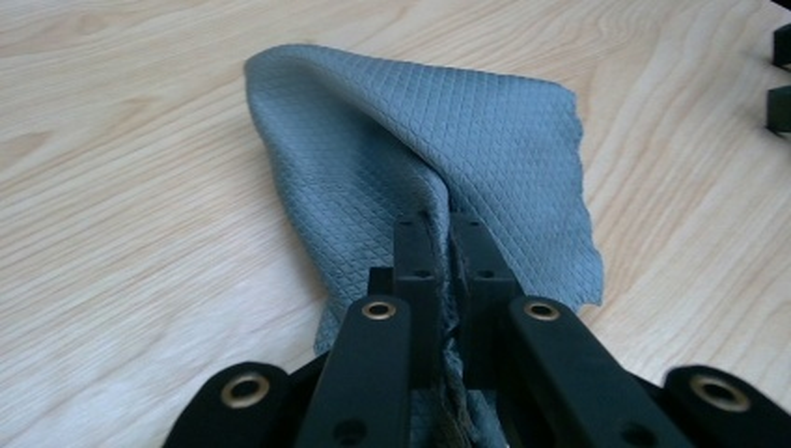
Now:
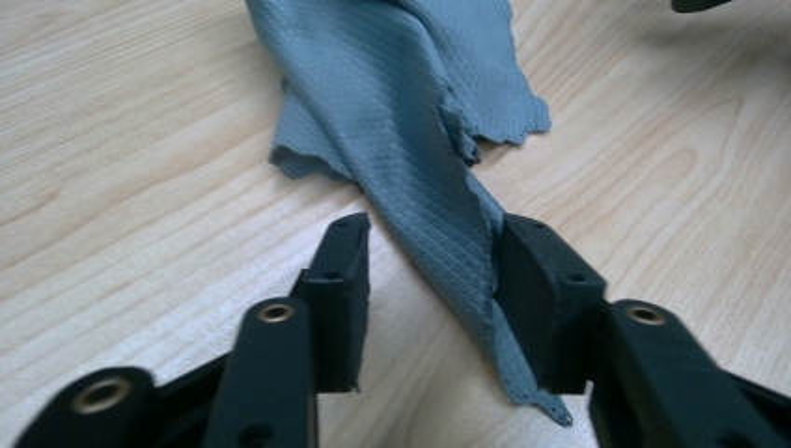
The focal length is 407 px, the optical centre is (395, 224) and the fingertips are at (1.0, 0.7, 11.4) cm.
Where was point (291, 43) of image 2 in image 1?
[433, 189]
